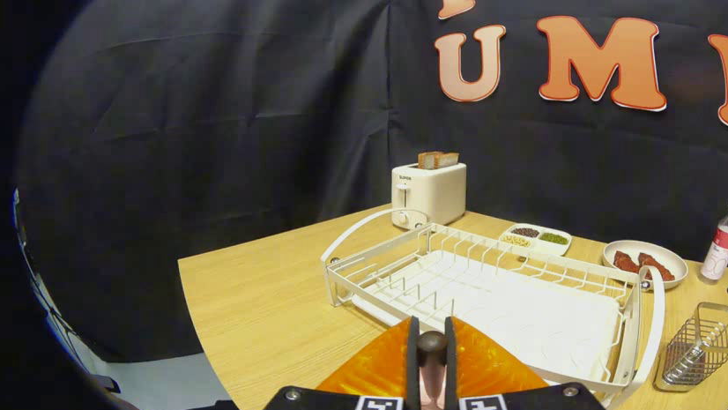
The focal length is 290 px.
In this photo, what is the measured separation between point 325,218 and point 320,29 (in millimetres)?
876

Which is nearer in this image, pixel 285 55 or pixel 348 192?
pixel 285 55

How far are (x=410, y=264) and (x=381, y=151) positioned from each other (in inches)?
31.01

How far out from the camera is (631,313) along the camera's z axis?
208mm

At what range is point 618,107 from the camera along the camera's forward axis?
1.462ft

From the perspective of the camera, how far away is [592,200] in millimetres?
557

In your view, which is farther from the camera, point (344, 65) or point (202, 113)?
point (344, 65)

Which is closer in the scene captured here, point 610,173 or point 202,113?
point 610,173

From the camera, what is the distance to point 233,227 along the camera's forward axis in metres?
0.984

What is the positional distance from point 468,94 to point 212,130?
864 mm

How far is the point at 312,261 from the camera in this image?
552 millimetres

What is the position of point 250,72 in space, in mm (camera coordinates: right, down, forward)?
(-431, -521, 872)

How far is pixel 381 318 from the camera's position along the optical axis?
1.137 feet

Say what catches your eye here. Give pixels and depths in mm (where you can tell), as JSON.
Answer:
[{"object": "wire basket", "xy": [698, 348]}, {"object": "orange plate", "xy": [367, 376], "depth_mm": 85}, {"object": "round white dish", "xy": [627, 247], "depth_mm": 421}, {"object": "white toaster", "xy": [429, 192], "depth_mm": 612}, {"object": "spoon", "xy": [431, 384]}, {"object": "small bottle", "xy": [722, 241]}]

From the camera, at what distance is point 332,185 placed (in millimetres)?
1137

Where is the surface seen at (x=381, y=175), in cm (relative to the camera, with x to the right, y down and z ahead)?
(7.0, -13.9, 120.6)

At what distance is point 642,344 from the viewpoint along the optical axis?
0.188 meters

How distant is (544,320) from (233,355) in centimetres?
40.2
